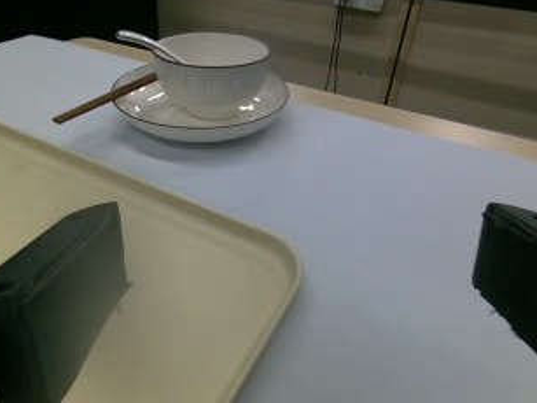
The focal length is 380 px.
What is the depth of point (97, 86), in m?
0.464
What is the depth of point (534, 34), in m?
1.328
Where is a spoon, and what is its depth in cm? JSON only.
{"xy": [126, 35], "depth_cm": 35.0}
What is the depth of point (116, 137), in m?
0.369
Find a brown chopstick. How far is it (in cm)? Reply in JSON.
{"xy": [118, 91], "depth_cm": 36.8}
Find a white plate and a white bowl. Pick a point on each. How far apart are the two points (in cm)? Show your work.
White plate: at (203, 130), depth ~ 33.6 cm
White bowl: at (210, 83), depth ~ 33.8 cm
Gap across the image ~ 4.3 cm
Depth gap = 33.8 - 33.6 = 0.2 cm
Total distance = sqrt(gap across the image**2 + depth gap**2) = sqrt(4.3**2 + 0.2**2) = 4.3 cm
